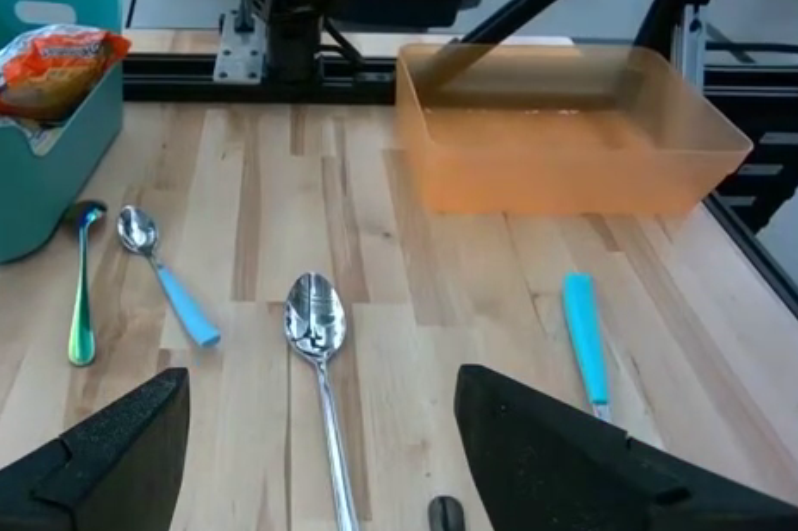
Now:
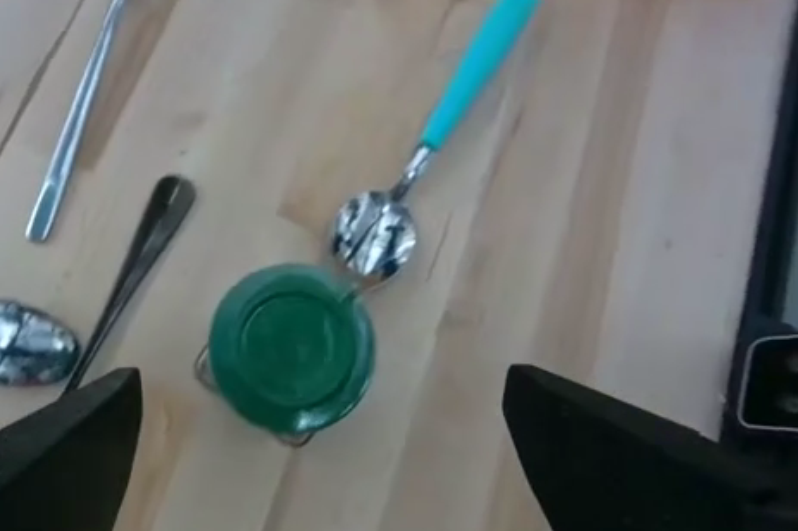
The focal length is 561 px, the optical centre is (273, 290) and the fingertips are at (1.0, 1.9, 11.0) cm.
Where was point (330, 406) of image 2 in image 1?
out of view
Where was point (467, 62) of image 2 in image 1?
[579, 335]
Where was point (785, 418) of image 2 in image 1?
out of view
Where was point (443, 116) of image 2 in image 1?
[595, 376]
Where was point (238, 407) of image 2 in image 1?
out of view
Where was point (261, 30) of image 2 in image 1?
[425, 363]
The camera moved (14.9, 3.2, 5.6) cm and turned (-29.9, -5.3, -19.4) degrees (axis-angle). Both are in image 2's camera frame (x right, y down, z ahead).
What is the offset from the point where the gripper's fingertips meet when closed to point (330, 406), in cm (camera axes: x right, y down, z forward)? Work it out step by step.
Match in image 1: out of view, so can't triangulate
Depth by eye ≈ 14.1 cm
Right of the camera = (x - centre x) × depth / focal length = (330 - 273) × 14.1 / 561 = 1.4 cm
Down from the camera = (y - centre y) × depth / focal length = (406 - 290) × 14.1 / 561 = 2.9 cm
From the fingertips = (right, down, depth) - fingertips = (1.4, 2.9, 14.1) - (1.0, 1.9, 11.0) = (0.4, 1.0, 3.1) cm
Would closing now pinch that exact spot? no
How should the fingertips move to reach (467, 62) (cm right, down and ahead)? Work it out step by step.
Match in image 1: (579, 335)
Lens distortion: small
Without the rotation = (579, 335) rotated by (29.9, 5.3, 19.4) degrees = (683, 152)
Shift in x = 683 - 467 = 216 px
Pixels from centre = 683 - 273 = 410 px
Depth = (focal length × move right - pixels from centre × move ahead) / shift = (561 × 14.9 - 410 × 5.6) / 216 = (8358.9 - 2296) / 216 = 6062.9 / 216 = 28.1 cm
Right of the camera = (x - centre x) × depth / focal length = (467 - 273) × 28.1 / 561 = 9.7 cm
Down from the camera = (y - centre y) × depth / focal length = (62 - 290) × 28.1 / 561 = -11.4 cm
From the fingertips = (right, down, depth) - fingertips = (9.7, -11.4, 28.1) - (1.0, 1.9, 11.0) = (8.7, -13.3, 17.1) cm
Would closing now pinch that exact spot? no
